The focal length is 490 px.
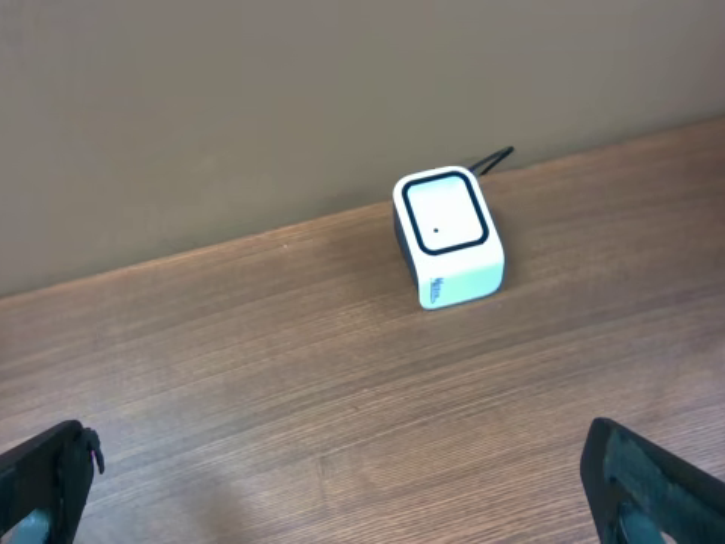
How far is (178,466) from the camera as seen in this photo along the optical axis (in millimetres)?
436

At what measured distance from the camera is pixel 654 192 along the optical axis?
0.59 meters

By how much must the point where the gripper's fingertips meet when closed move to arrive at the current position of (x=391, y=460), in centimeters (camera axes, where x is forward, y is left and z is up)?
(33.5, -3.1, -13.1)

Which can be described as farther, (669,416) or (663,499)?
(669,416)

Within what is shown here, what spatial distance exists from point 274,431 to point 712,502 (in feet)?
1.38

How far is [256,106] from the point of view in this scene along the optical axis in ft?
1.60

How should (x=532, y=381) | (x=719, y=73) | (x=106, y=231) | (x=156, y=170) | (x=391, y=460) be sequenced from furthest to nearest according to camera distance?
(x=719, y=73)
(x=106, y=231)
(x=156, y=170)
(x=532, y=381)
(x=391, y=460)

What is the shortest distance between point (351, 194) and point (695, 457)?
43.3cm

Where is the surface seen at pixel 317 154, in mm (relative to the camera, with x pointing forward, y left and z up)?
(556, 51, 133)

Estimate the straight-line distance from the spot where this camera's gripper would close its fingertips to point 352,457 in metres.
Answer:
0.36

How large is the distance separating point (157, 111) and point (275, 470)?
0.35m

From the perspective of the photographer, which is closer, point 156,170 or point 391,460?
point 391,460

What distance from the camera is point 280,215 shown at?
60.8 cm

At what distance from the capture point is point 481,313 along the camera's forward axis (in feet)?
1.68

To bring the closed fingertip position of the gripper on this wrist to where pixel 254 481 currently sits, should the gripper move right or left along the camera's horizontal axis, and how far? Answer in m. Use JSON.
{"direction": "left", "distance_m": 0.090}

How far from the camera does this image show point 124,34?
1.310 feet

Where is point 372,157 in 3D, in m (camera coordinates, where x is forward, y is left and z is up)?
(0.579, -0.011, 0.134)

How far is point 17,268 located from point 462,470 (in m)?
0.54

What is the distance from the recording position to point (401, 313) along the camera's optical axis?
1.699ft

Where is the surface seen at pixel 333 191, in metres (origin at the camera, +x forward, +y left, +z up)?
(0.602, 0.037, 0.099)

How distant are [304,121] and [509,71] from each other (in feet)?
0.75

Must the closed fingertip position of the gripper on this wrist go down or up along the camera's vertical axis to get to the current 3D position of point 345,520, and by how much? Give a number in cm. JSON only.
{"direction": "down", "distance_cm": 17.2}

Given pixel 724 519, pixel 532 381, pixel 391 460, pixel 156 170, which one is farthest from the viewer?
pixel 156 170

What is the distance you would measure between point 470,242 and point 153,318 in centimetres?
35.1

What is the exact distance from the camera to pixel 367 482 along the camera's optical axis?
42.0 cm

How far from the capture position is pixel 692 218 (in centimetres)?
56.8

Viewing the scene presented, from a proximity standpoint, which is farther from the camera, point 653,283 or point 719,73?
point 719,73
